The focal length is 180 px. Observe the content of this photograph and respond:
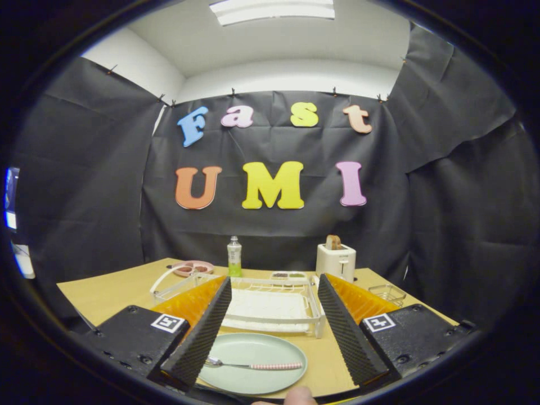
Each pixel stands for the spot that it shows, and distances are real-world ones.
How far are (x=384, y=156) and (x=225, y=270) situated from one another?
1.28 meters

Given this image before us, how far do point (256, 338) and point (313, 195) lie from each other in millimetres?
915

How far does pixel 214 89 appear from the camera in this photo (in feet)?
4.16

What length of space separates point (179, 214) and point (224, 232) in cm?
32.9

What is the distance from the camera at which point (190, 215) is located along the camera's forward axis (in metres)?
1.04

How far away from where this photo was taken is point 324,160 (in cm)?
108.0

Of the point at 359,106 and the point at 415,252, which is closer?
the point at 415,252

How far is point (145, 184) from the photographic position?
1.01m

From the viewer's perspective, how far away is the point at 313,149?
1.10 meters

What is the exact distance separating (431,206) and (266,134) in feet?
3.80

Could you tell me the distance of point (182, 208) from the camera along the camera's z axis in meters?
1.05

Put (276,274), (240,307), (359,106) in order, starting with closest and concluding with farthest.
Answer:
(240,307)
(276,274)
(359,106)

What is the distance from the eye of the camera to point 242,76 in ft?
4.22

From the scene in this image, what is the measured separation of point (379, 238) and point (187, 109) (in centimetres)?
177.5

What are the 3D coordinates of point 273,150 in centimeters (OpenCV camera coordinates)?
(2.1, -37.8, 110.6)

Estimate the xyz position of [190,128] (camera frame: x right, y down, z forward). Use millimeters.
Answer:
(-587, -624, 1133)

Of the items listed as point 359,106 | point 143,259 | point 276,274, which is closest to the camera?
point 276,274

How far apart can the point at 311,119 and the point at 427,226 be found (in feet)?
3.64

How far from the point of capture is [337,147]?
3.542 feet

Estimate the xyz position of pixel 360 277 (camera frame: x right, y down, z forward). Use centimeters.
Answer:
(42.4, 40.0, 70.4)

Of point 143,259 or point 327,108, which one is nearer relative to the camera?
point 143,259

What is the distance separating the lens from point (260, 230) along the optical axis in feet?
3.35
